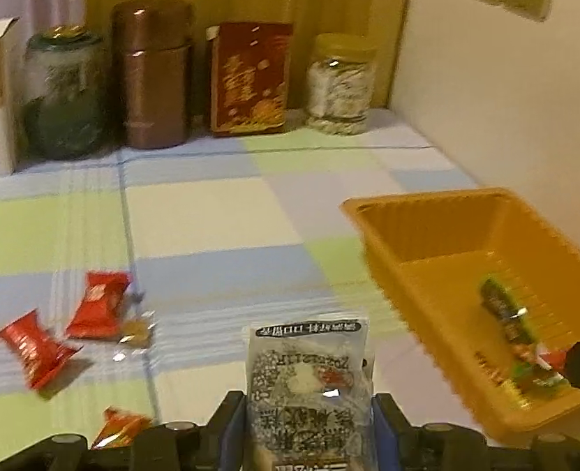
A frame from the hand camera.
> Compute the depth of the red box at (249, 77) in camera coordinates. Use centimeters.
Its depth is about 68.3cm.
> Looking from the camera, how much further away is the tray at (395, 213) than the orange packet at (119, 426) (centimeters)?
17.8cm behind.
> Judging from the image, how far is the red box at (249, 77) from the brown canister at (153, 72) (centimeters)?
Around 13.0cm.
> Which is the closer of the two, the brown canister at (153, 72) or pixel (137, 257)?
It's pixel (137, 257).
